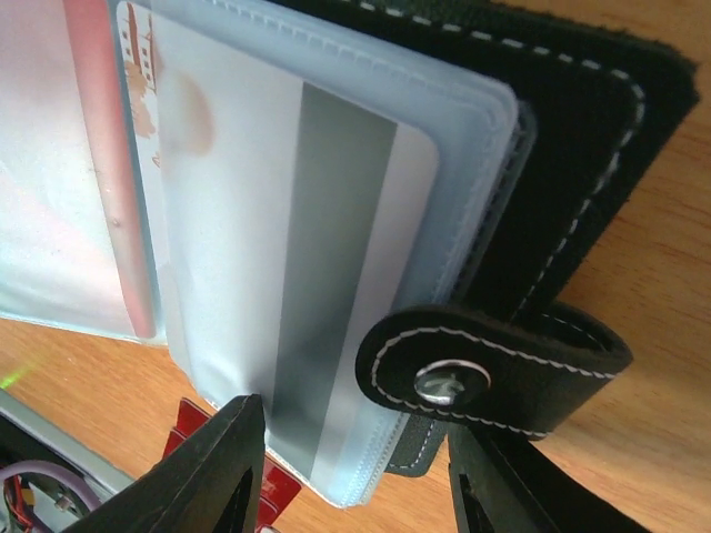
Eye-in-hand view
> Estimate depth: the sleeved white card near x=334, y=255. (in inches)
roughly 2.5 inches
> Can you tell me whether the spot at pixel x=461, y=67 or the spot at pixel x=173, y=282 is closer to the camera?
the spot at pixel x=461, y=67
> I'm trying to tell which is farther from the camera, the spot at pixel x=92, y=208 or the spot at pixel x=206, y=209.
the spot at pixel x=92, y=208
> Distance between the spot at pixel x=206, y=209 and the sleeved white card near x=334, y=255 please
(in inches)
roughly 1.0 inches
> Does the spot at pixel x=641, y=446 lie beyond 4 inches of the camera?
no
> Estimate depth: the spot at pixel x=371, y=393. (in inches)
roughly 2.5 inches
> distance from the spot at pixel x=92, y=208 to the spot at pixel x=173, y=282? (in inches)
roughly 1.0 inches
